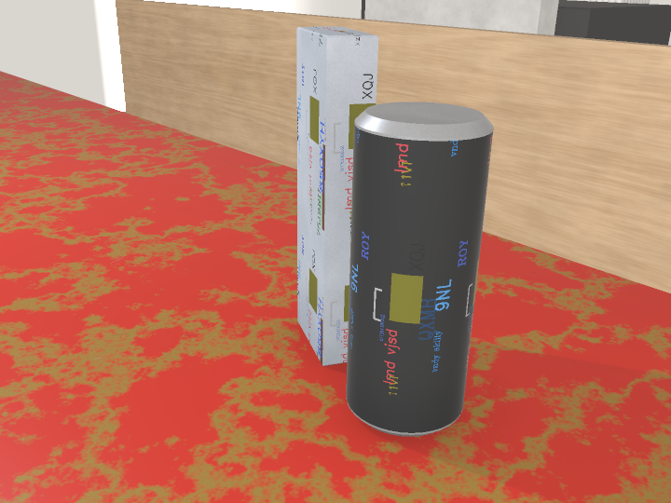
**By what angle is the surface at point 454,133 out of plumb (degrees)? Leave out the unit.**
43

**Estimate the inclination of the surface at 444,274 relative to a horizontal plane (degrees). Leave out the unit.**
90

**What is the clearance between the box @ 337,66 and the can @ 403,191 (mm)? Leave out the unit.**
15

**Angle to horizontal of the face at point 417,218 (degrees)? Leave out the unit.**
90

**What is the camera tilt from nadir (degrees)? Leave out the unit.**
68

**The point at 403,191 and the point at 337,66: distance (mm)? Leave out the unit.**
73

